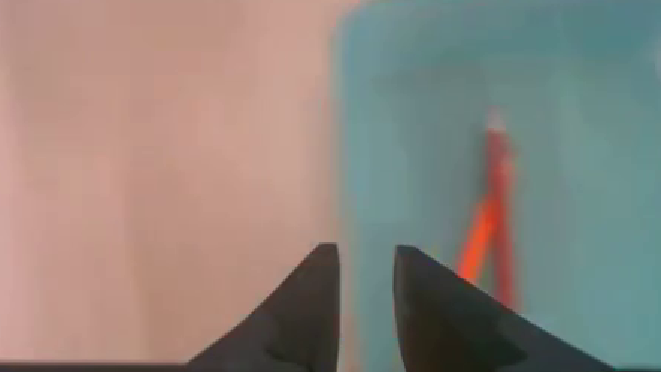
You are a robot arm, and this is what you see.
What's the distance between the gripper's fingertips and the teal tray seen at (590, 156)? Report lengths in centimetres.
19.3 cm.
